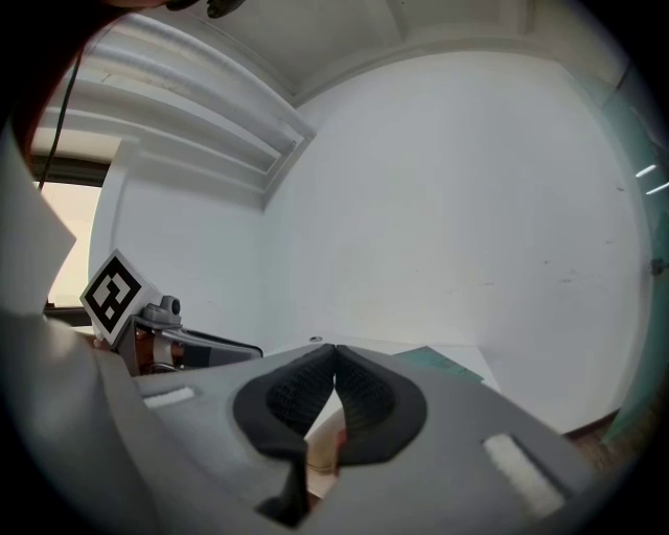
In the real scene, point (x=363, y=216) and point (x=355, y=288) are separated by 0.35 m, point to point.
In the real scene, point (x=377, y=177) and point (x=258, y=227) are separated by 0.92 m, point to point.
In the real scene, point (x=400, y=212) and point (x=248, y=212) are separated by 1.04 m, point to point.
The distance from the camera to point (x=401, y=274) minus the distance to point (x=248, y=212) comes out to -0.43 m.
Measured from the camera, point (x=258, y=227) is 1.14 m away.
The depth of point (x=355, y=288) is 0.74 m.
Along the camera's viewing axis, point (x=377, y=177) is 0.69 m out.
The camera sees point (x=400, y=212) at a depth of 0.64 m.
